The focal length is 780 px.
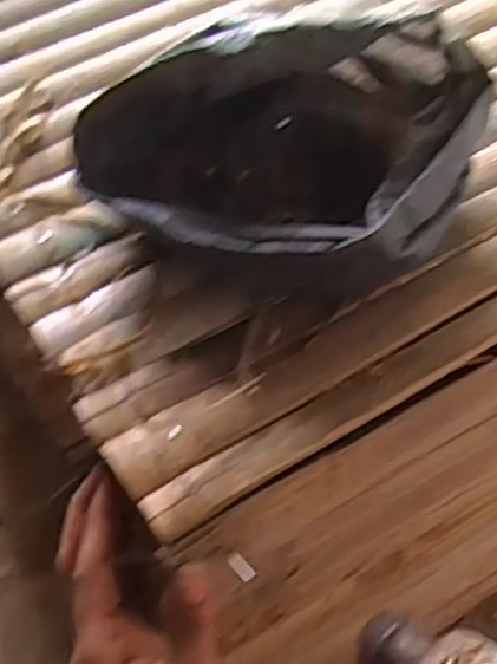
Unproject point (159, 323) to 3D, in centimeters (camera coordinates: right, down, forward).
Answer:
(-4.2, -0.3, 38.3)

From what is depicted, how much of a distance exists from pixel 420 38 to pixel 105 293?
0.643ft

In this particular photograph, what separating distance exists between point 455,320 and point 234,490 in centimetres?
13.4

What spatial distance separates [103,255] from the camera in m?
0.42

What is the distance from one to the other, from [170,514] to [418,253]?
0.16 m

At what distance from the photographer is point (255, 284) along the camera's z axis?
1.254 ft

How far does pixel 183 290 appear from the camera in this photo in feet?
1.28

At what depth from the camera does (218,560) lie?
0.33m

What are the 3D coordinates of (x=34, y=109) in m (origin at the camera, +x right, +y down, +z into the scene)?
(-0.124, -0.129, 0.487)

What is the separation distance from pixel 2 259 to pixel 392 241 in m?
0.20

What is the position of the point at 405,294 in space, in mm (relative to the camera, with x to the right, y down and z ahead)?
(77, -17, 379)

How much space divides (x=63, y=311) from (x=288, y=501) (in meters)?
0.15

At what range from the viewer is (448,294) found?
1.238 feet

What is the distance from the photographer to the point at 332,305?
369 millimetres

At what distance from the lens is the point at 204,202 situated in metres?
0.41

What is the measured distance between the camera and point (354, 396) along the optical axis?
35.0 cm

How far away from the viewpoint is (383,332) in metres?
0.37
